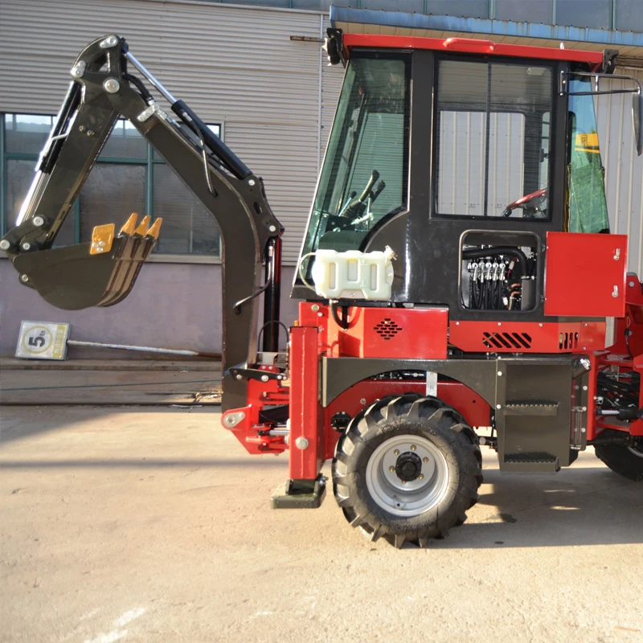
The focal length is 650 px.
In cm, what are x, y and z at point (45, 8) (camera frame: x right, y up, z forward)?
(-527, 597, 1233)

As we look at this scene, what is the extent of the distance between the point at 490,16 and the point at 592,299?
10.2 metres

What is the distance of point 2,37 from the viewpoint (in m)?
12.3

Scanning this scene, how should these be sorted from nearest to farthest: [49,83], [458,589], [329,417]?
[458,589] < [329,417] < [49,83]

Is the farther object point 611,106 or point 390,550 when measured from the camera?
point 611,106

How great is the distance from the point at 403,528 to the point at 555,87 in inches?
119

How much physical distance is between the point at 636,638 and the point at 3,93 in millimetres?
13418

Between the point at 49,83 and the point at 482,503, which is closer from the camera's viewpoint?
the point at 482,503

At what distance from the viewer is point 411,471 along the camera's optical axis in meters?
4.14

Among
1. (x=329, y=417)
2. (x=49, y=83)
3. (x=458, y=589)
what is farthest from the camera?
(x=49, y=83)

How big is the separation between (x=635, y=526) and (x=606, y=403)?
88 centimetres

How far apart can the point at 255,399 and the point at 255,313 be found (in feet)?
2.07

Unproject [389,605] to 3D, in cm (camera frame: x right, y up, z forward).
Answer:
(35, -148, 337)

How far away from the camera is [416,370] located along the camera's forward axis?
13.8 feet

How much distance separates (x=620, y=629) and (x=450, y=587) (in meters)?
0.86

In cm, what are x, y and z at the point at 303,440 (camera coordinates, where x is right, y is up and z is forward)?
(-11, -75, 410)

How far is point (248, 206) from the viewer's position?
468cm

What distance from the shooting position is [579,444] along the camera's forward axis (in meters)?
4.24

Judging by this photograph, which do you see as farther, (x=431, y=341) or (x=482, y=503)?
(x=482, y=503)

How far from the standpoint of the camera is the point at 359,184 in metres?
4.30

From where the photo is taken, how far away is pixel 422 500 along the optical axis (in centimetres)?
416

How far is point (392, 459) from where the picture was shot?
13.7ft

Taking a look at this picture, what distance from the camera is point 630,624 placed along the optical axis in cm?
320
